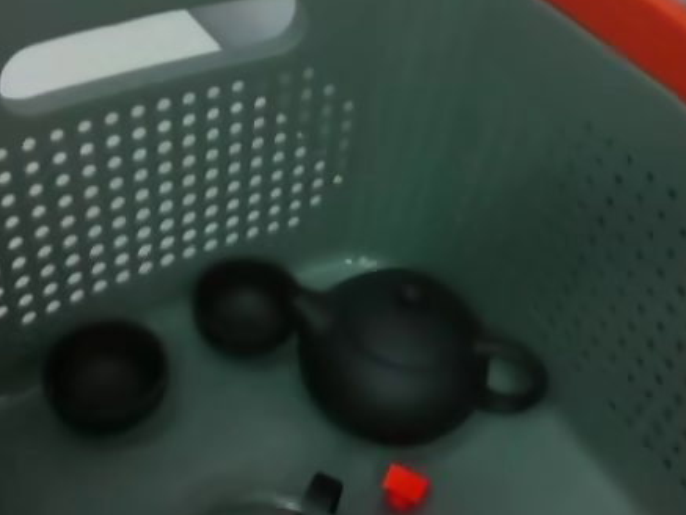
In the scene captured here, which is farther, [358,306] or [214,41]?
[214,41]

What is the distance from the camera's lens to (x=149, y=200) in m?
0.387

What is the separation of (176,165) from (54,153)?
0.169 feet

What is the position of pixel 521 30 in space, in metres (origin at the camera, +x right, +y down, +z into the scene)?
(0.068, -0.087, 0.358)

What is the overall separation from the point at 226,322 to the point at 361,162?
9.3 cm

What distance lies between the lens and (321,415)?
414mm

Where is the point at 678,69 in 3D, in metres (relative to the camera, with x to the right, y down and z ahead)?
(0.112, -0.063, 0.313)

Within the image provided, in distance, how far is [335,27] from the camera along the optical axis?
372 mm

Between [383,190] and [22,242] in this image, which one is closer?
[22,242]

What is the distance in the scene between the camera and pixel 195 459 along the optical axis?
15.48 inches

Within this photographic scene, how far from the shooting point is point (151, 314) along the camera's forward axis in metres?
0.431

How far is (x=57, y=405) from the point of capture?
0.382 m

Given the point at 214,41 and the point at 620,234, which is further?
the point at 214,41

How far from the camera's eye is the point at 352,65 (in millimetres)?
388

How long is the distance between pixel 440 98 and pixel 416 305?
0.088 metres

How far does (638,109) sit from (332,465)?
0.189 meters

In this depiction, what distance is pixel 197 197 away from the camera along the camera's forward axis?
15.72 inches
